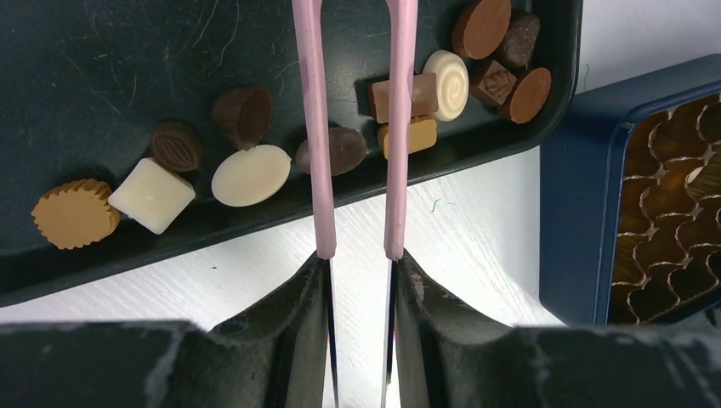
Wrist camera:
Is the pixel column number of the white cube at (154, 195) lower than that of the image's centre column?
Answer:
Yes
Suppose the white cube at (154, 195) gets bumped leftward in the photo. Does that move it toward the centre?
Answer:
No
